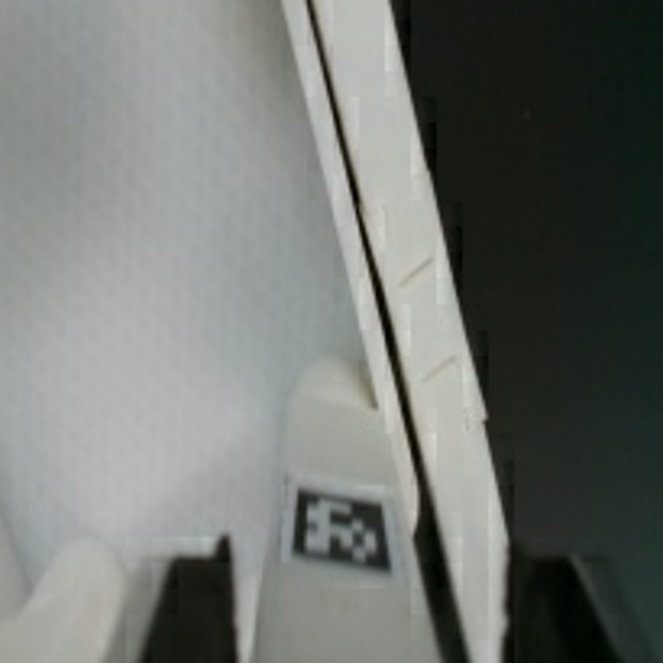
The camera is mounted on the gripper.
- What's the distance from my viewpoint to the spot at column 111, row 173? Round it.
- ~18 cm.
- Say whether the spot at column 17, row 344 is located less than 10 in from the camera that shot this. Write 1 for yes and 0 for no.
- 1
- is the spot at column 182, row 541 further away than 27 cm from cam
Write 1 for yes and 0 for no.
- 0
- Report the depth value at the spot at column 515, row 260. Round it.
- ~19 cm.
